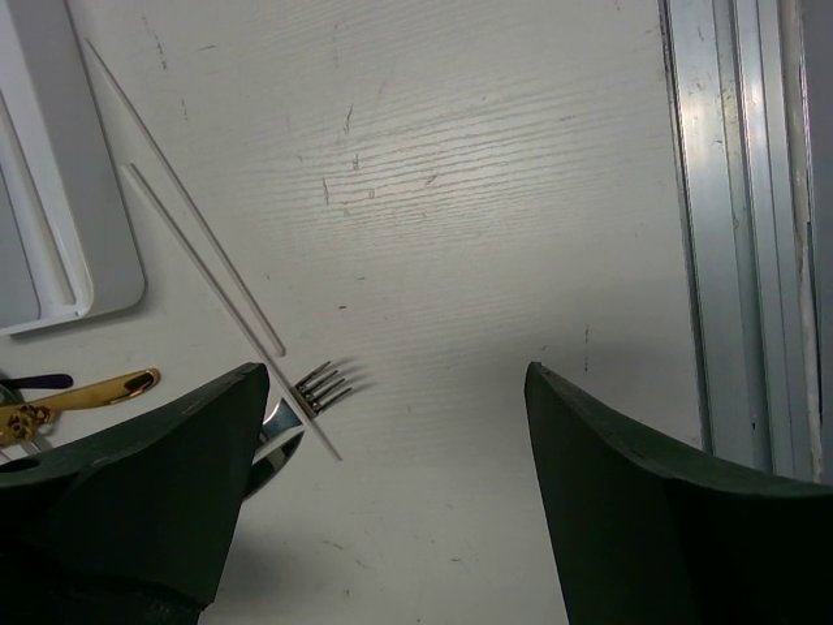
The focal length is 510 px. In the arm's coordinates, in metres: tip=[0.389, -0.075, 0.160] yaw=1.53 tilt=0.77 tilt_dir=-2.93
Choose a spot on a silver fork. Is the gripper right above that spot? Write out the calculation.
Silver fork: pixel (319, 393)
Going straight down, the gripper lands at: (468, 312)
Gap right in the picture ≈ -0.094 m
Gap up in the picture ≈ -0.056 m
Picture right, in the arm's axes = (cos(yaw), sin(yaw)) = (cos(1.53), sin(1.53)) = (0.041, 0.999)
Picture up, in the arm's axes = (-sin(yaw), cos(yaw)) = (-0.999, 0.041)
Move = gap right × picture right + gap up × picture up = -0.094 × (0.041, 0.999) + (-0.056) × (-0.999, 0.041) = (0.052, -0.096) m
New position = tip + move = (0.389, -0.075) + (0.052, -0.096) = (0.441, -0.171) m
Length of the move = √(0.052² + (-0.096)²) = 0.109 m
Lined up (within 0.02 m)? 0.109 ≥ 0.02, so no
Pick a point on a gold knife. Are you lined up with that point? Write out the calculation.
Gold knife: pixel (21, 419)
Going straight down, the gripper lands at: (468, 312)
Gap right in the picture ≈ -0.325 m
Gap up in the picture ≈ -0.091 m
Picture right, in the arm's axes = (cos(yaw), sin(yaw)) = (cos(1.53), sin(1.53)) = (0.041, 0.999)
Picture up, in the arm's axes = (-sin(yaw), cos(yaw)) = (-0.999, 0.041)
Move = gap right × picture right + gap up × picture up = -0.325 × (0.041, 0.999) + (-0.091) × (-0.999, 0.041) = (0.078, -0.328) m
New position = tip + move = (0.389, -0.075) + (0.078, -0.328) = (0.467, -0.403) m
Length of the move = √(0.078² + (-0.328)²) = 0.337 m
Lined up (within 0.02 m)? 0.337 ≥ 0.02, so no
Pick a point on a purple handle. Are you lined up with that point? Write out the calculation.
Purple handle: pixel (54, 380)
Going straight down, the gripper lands at: (468, 312)
Gap right in the picture ≈ -0.305 m
Gap up in the picture ≈ -0.062 m
Picture right, in the arm's axes = (cos(yaw), sin(yaw)) = (cos(1.53), sin(1.53)) = (0.041, 0.999)
Picture up, in the arm's axes = (-sin(yaw), cos(yaw)) = (-0.999, 0.041)
Move = gap right × picture right + gap up × picture up = -0.305 × (0.041, 0.999) + (-0.062) × (-0.999, 0.041) = (0.049, -0.307) m
New position = tip + move = (0.389, -0.075) + (0.049, -0.307) = (0.438, -0.382) m
Length of the move = √(0.049² + (-0.307)²) = 0.311 m
Lined up (within 0.02 m)? 0.311 ≥ 0.02, so no
